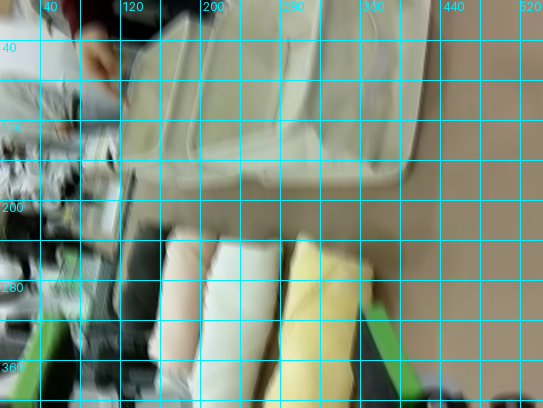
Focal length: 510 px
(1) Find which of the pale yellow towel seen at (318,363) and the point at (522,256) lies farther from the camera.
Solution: the pale yellow towel seen at (318,363)
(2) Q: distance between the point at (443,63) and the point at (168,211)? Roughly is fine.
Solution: 67 cm
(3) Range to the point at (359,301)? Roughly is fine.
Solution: 44 cm
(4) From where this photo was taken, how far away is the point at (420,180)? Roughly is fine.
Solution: 45 cm
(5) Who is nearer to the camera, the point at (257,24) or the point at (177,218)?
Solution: the point at (257,24)
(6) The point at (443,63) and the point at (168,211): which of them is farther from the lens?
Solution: the point at (168,211)
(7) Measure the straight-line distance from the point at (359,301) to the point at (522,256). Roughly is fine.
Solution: 15 cm
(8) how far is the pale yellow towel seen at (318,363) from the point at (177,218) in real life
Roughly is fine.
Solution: 57 cm
